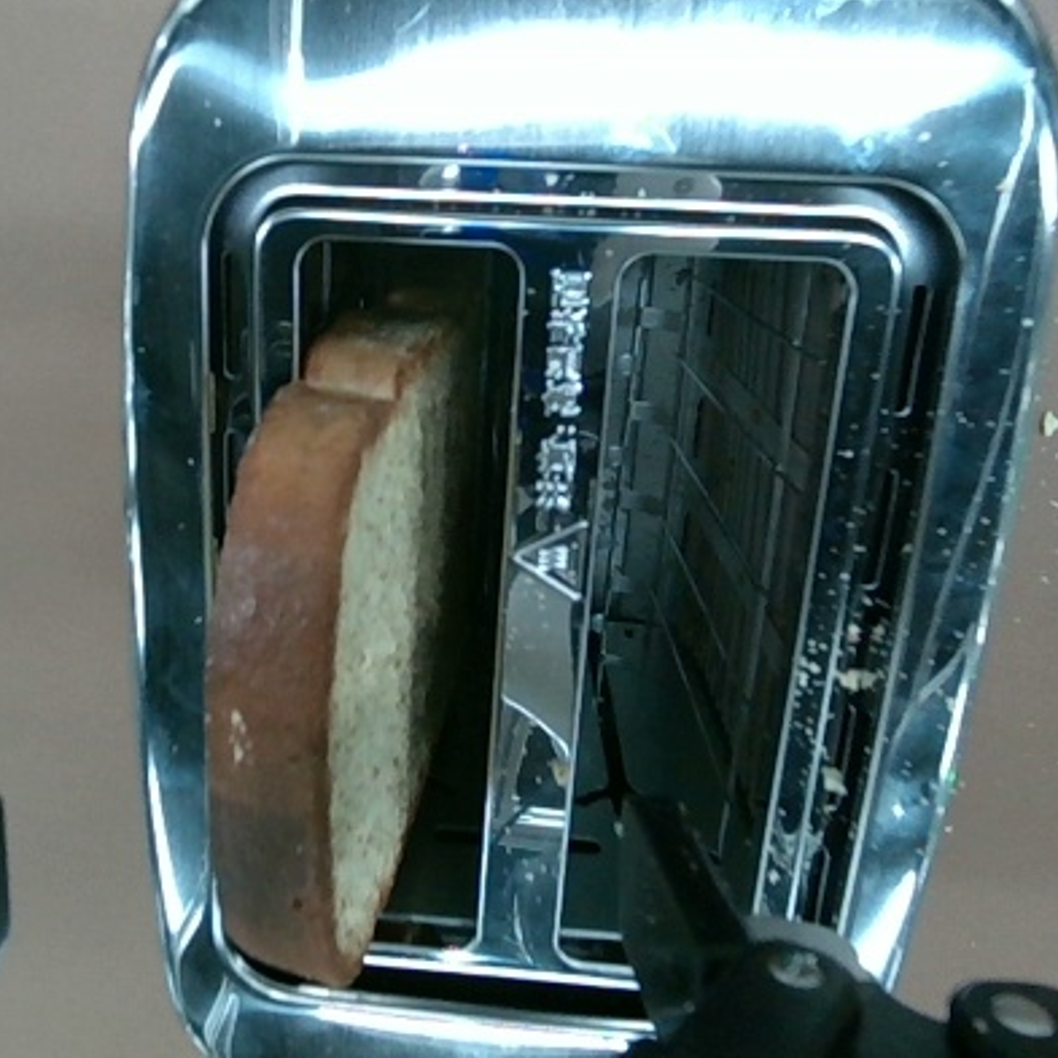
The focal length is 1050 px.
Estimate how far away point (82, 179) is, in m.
0.35
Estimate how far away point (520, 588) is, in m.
0.18
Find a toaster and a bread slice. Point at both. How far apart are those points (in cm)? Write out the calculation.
Toaster: pixel (725, 135), depth ≈ 15.5 cm
Bread slice: pixel (329, 660), depth ≈ 14.4 cm
Difference across the image ≈ 9.5 cm
Depth difference = 15.5 − 14.4 = 1.1 cm
Straight-line distance = √(difference across the image² + depth difference²) = √(9.5² + 1.1²) = 9.6 cm
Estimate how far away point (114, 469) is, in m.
0.38
